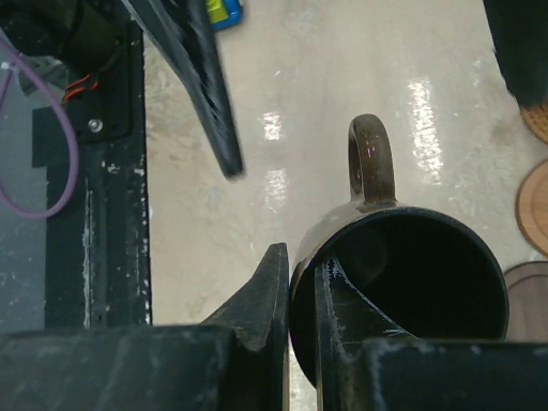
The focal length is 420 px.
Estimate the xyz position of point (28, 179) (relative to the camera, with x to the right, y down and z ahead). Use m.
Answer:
(-0.258, -0.028, 0.462)

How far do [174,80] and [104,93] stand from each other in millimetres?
75

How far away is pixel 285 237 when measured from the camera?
38.4 centimetres

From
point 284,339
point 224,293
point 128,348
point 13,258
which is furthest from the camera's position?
point 13,258

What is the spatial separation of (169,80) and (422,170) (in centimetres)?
27.0

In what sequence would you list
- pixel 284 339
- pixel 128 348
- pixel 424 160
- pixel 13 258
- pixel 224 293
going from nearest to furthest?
pixel 128 348 → pixel 284 339 → pixel 424 160 → pixel 224 293 → pixel 13 258

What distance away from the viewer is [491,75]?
1.166 feet

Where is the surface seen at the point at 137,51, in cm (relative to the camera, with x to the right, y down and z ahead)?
(-14.3, -16.3, 45.5)

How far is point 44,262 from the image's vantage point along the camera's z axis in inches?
17.34

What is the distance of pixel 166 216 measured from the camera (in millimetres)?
420

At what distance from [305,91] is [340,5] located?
0.305 feet

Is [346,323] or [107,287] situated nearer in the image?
[346,323]

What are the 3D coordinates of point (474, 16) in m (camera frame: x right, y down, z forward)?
(0.183, -0.173, 0.367)

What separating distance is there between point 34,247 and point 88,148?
0.114 meters

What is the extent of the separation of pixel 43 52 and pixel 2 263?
21.8cm

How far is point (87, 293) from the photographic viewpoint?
42.3cm

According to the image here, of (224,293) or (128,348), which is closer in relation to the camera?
(128,348)

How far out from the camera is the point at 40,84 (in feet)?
1.365

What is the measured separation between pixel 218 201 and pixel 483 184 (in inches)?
9.39

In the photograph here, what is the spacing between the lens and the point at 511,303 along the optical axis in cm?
31.9

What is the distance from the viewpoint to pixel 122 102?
441 millimetres

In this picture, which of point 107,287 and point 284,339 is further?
point 107,287

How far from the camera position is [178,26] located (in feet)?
0.275
